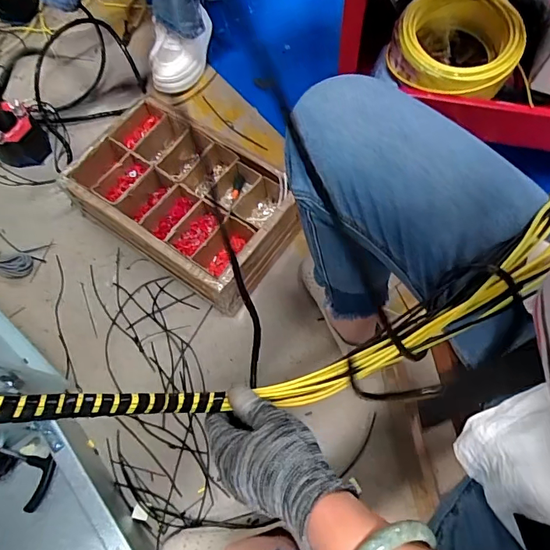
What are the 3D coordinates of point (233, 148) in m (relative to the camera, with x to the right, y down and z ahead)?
(-0.075, -0.232, 0.807)

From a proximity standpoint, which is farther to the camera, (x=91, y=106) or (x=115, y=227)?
(x=91, y=106)

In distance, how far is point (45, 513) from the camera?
67.2 cm

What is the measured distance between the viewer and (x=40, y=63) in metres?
1.009

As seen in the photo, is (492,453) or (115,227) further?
(115,227)

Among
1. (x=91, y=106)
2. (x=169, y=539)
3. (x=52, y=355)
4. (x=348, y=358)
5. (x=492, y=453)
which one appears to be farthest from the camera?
(x=91, y=106)

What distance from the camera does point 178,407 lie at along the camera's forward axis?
1.180 feet

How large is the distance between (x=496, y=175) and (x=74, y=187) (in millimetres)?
679

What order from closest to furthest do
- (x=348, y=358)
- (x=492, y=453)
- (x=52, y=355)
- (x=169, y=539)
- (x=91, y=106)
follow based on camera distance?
1. (x=492, y=453)
2. (x=348, y=358)
3. (x=169, y=539)
4. (x=52, y=355)
5. (x=91, y=106)

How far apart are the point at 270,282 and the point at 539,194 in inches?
19.58

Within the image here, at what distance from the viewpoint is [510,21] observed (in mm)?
719

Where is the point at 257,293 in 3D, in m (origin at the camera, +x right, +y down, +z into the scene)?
(-0.032, 0.036, 0.824)

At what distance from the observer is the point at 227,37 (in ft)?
3.432

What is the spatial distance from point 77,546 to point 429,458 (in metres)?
0.555

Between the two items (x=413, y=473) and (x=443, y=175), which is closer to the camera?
(x=443, y=175)

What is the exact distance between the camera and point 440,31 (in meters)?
0.766

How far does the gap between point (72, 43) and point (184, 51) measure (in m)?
0.277

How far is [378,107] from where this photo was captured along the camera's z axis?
40.8cm

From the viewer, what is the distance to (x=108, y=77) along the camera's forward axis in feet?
3.169

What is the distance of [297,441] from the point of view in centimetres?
32.6

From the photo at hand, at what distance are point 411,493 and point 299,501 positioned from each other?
0.465 metres

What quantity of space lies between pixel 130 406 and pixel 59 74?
100.3 centimetres

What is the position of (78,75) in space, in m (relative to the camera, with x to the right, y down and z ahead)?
(-0.475, -0.483, 1.063)
